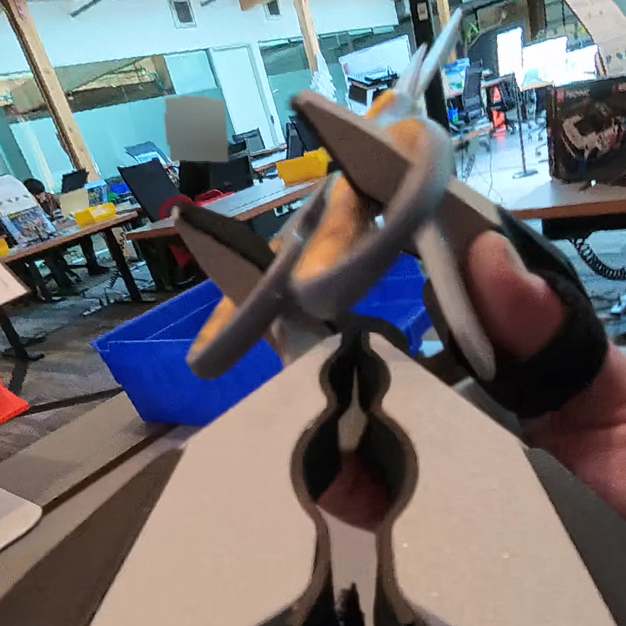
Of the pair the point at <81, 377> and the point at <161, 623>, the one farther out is the point at <81, 377>.
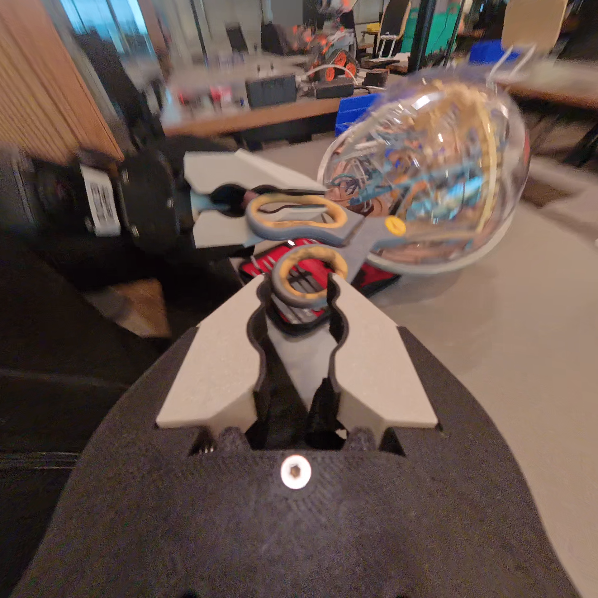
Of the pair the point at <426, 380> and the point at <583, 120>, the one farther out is the point at <583, 120>.
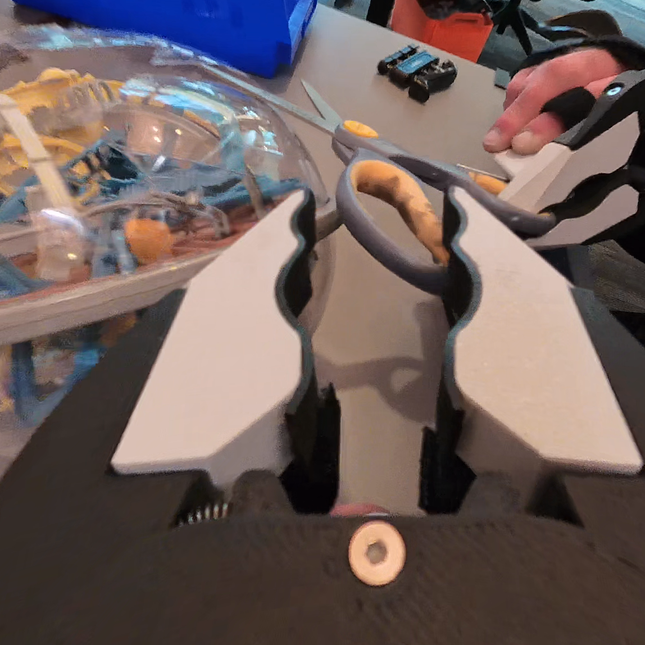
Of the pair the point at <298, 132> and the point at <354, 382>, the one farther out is the point at <298, 132>.
